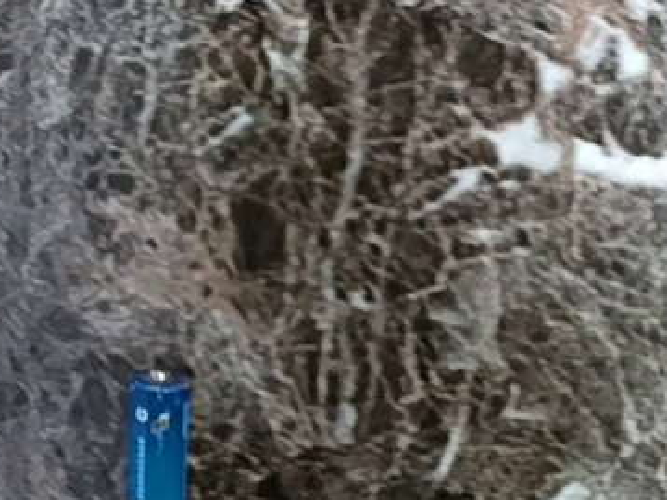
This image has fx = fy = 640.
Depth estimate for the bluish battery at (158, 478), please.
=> The bluish battery at (158, 478) sits about 4.1 inches away.
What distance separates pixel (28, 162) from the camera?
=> It's roughly 4.2 inches from the lens.
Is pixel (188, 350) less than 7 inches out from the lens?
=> Yes.
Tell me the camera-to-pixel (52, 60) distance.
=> Roughly 4.1 inches.
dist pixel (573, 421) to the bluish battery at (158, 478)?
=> Around 2.8 inches.
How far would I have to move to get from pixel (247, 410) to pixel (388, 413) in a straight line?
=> It's about 0.9 inches.
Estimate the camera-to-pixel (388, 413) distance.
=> Somewhere near 4.0 inches.
